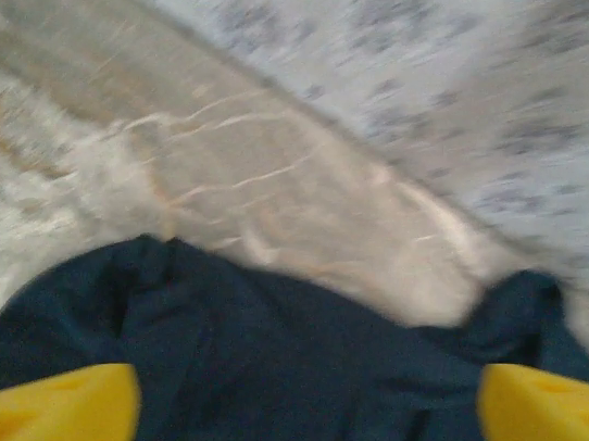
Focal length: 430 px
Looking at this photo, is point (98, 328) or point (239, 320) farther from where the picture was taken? point (239, 320)
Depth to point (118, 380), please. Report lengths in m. about 0.087 m
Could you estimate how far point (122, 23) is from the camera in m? about 0.259 m
